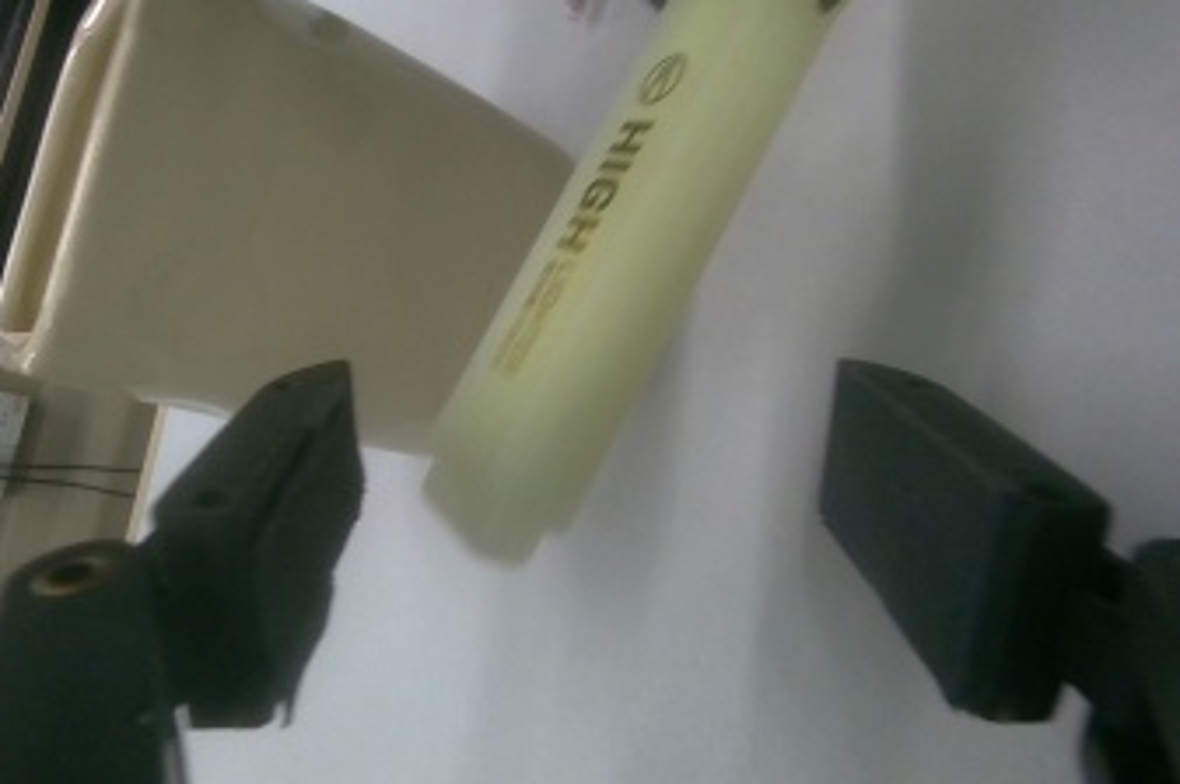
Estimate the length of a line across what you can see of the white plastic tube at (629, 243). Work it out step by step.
Physical span ≈ 2.0 cm
Opposite edges: (558, 204), (693, 278)
Span in the image = √((693 - 558)² + (278 - 204)²) = 154 px
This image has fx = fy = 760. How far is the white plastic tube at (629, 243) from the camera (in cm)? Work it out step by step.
Depth = focal length · physical span / span in the image = 760 · 2.0 / 154 = 9.9 cm
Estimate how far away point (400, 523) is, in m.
0.225
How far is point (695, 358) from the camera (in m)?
0.160
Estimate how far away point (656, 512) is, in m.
0.158
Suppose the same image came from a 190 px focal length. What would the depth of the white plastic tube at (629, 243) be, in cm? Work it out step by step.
Depth = focal length · physical span / span in the image = 190 · 2.0 / 154 = 2.5 cm
